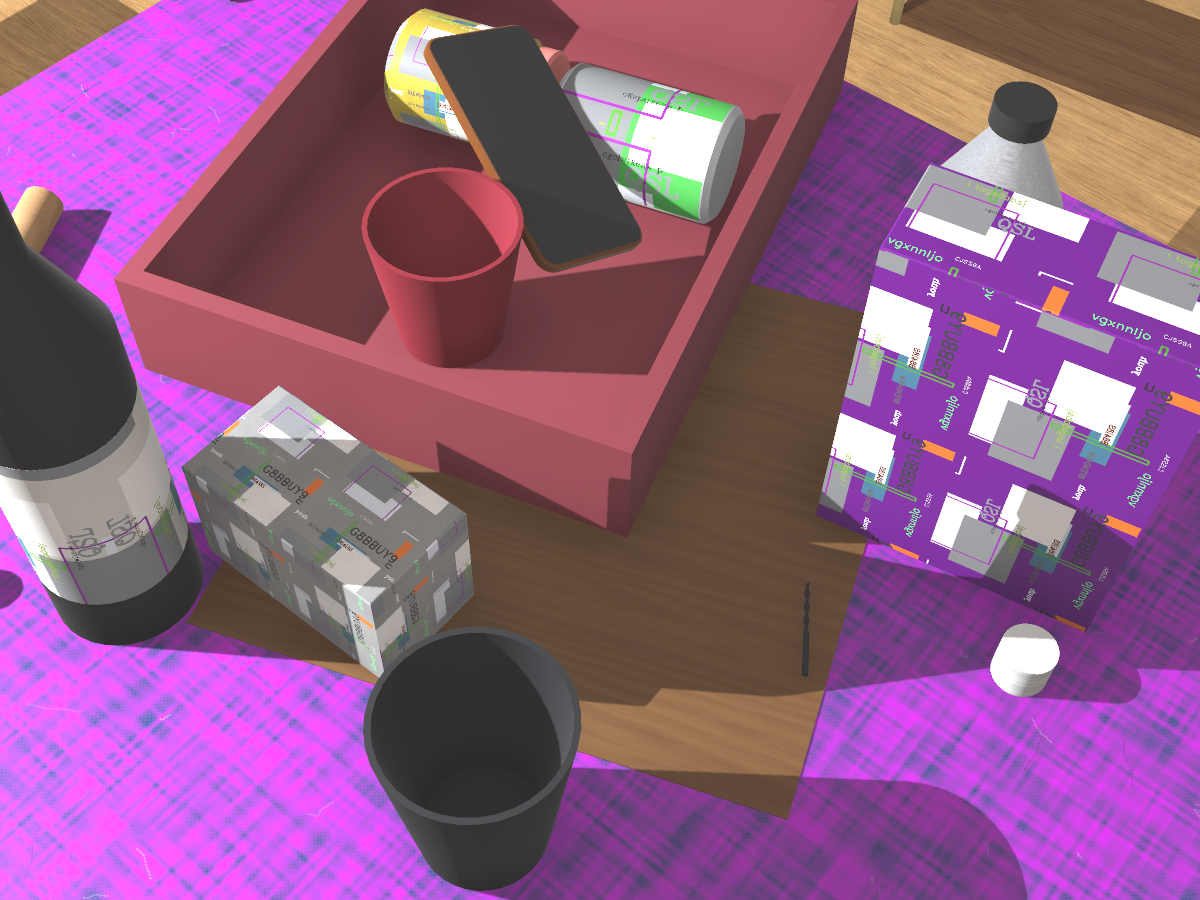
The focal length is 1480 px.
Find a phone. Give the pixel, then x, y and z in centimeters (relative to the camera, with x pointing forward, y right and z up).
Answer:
(533, 145), at (86.0, -3.9, 17.7)

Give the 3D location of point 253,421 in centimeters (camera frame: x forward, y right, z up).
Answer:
(73.7, -17.3, 1.4)

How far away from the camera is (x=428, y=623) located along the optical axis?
73.8 centimetres

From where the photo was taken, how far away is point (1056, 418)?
2.165 feet

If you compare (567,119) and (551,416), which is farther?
(567,119)

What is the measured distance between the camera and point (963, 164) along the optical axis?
732mm

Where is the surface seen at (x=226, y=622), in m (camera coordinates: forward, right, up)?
(0.755, -0.191, -0.088)

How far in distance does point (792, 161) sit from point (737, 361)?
14.0cm

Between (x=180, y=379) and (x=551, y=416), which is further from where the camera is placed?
(x=180, y=379)

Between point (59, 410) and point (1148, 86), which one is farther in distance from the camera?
point (1148, 86)

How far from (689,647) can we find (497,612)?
10.0 cm

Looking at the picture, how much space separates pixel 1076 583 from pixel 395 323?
1.308 ft

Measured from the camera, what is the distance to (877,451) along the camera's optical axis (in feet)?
2.417

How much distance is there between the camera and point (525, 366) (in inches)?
33.75

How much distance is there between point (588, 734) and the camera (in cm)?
72.1

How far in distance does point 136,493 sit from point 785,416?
1.187 ft

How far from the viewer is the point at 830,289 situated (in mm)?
904

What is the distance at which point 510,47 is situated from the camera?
88.3 centimetres
